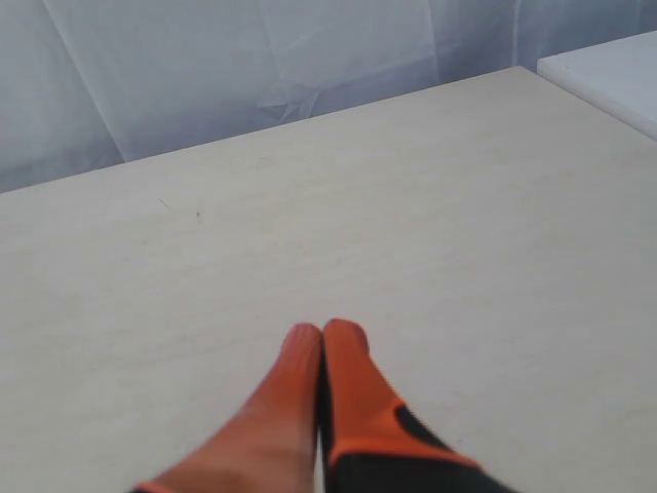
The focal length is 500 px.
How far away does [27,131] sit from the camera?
26.94 inches

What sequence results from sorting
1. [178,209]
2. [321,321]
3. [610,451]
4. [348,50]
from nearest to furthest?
[610,451], [321,321], [178,209], [348,50]

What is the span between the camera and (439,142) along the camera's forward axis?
554 mm

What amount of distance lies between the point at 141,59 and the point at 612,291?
0.588 metres

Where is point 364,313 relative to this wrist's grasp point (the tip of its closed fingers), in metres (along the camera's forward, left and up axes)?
(0.246, -0.028, -0.032)

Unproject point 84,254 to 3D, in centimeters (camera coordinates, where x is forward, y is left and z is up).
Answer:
(50.2, 23.8, -2.8)

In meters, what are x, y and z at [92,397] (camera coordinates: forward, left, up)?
(0.350, 0.161, -0.118)

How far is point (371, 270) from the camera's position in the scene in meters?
0.403

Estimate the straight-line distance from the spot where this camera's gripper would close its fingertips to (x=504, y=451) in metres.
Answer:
0.195

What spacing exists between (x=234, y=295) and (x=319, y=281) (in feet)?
0.230

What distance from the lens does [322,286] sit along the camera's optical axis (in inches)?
15.67

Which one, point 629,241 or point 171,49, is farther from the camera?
point 171,49

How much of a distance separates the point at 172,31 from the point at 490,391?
1.842ft

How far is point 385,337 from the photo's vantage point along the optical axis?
34.4 centimetres

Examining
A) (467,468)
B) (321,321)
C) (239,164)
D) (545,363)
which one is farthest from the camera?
(239,164)

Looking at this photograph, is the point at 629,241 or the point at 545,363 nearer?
the point at 545,363

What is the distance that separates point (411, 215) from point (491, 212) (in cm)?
6.8

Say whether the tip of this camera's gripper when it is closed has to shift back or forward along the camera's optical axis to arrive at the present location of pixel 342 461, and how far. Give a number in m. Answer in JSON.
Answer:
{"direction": "back", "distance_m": 0.052}

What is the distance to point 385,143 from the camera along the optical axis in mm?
576

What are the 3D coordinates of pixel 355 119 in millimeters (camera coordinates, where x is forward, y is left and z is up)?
(643, -36, 134)

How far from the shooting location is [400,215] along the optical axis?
1.497 feet

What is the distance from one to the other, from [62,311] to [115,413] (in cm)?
13.9

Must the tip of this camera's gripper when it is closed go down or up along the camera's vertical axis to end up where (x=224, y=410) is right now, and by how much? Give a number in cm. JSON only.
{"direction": "down", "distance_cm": 8.5}

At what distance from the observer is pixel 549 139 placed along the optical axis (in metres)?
0.515

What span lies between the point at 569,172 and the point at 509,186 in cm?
5.5

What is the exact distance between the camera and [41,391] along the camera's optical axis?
363 millimetres
